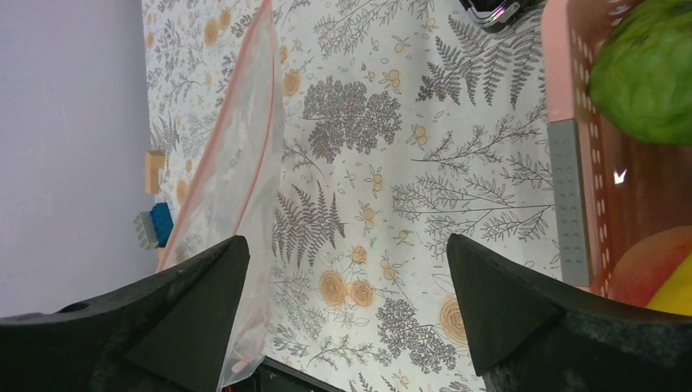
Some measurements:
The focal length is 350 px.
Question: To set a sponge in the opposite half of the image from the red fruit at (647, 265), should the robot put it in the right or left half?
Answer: Left

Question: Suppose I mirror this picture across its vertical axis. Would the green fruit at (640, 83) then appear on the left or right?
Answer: Left

